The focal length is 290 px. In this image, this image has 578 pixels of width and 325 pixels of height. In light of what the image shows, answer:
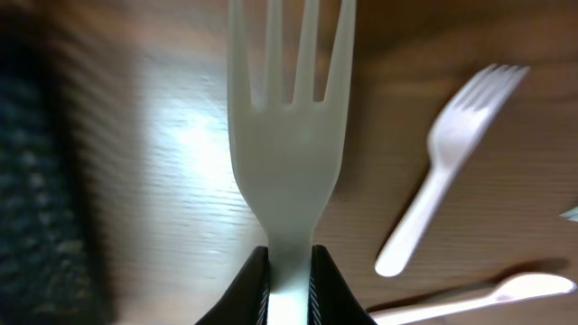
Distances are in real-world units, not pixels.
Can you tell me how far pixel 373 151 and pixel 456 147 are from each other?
46 mm

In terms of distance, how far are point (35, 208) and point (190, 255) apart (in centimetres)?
9.6

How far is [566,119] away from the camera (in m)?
0.154

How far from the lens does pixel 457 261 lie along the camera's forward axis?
21.9 cm

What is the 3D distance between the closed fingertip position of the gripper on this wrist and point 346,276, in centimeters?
15.1

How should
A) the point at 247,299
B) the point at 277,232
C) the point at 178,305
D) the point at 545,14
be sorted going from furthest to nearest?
the point at 178,305
the point at 545,14
the point at 277,232
the point at 247,299

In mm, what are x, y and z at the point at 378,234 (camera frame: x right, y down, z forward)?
(64, 50, 201)

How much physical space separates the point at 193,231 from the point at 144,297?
9.6 cm

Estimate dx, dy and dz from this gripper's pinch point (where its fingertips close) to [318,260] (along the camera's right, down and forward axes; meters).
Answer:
(0.009, -0.008, -0.015)

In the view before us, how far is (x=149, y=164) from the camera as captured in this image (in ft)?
0.552

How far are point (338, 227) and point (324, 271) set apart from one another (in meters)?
0.128

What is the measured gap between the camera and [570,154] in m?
0.166

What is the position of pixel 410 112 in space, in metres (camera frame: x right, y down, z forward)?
(0.064, -0.025, 0.151)

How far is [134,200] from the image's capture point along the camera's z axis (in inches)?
7.22

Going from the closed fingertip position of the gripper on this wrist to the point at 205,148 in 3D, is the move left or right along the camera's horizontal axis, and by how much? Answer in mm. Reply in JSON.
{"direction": "left", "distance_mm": 45}

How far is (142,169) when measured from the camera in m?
0.170

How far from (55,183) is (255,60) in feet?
0.435

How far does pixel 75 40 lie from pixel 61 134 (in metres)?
0.054

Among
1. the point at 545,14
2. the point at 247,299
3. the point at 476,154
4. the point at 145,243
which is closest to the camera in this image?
the point at 247,299

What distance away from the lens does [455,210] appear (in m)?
0.190

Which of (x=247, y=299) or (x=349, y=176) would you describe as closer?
(x=247, y=299)

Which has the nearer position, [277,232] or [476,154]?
[277,232]

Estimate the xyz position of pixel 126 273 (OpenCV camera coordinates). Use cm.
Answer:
(-12.2, 8.6, 22.3)

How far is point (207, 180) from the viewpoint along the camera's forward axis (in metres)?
0.174

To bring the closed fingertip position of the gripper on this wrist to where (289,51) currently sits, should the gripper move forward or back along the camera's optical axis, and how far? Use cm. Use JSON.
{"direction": "forward", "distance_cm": 3.6}

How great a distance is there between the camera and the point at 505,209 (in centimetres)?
19.0

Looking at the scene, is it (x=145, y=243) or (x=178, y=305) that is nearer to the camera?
(x=145, y=243)
